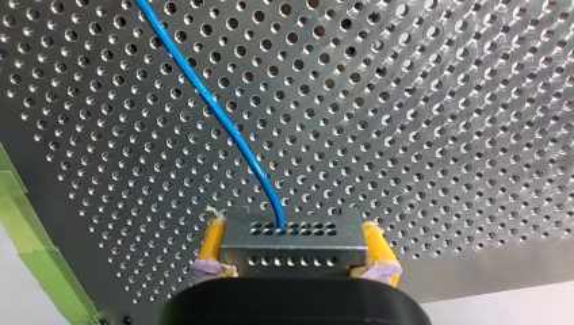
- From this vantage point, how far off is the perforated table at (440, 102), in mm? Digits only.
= 324
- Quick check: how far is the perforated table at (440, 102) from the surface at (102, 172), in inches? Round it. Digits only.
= 12
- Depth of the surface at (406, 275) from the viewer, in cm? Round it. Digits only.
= 42
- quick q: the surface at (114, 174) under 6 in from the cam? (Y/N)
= N
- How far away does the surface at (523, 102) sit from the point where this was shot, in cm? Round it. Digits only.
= 32
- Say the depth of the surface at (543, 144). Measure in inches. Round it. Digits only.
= 13
